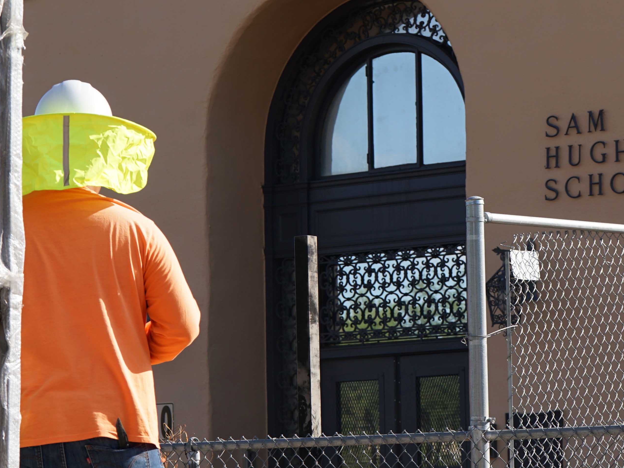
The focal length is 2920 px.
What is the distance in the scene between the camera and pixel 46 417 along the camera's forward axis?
8.25 m

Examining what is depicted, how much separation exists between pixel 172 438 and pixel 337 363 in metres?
2.77

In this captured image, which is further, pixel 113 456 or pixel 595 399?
pixel 595 399

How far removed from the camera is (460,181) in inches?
914

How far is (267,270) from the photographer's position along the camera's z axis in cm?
2500

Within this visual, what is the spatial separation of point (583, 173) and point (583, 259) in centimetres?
60

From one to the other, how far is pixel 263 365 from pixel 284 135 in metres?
2.12

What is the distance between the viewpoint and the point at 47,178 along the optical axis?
27.6 ft

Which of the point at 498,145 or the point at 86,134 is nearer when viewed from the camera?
the point at 86,134

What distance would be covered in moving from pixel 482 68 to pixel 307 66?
4174 millimetres

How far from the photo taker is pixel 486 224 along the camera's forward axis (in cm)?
1930

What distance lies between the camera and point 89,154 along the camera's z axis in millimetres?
8397

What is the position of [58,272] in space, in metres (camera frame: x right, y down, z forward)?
(-0.74, 0.11, 8.45)

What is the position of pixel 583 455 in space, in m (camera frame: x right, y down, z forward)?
(1.79, 1.46, 19.31)

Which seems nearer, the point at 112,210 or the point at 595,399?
the point at 112,210

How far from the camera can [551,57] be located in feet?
68.2

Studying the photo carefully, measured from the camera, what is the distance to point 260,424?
80.7 feet

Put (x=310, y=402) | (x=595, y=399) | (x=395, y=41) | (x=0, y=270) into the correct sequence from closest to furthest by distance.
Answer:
1. (x=0, y=270)
2. (x=310, y=402)
3. (x=595, y=399)
4. (x=395, y=41)

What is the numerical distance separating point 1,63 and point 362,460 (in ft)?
51.4

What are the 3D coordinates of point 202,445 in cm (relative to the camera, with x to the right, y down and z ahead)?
(-50, 97, 1339)

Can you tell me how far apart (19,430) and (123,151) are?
3.76 feet

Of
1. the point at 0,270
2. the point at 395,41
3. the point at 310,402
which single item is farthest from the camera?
the point at 395,41

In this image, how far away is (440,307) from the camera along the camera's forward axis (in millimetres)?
23317
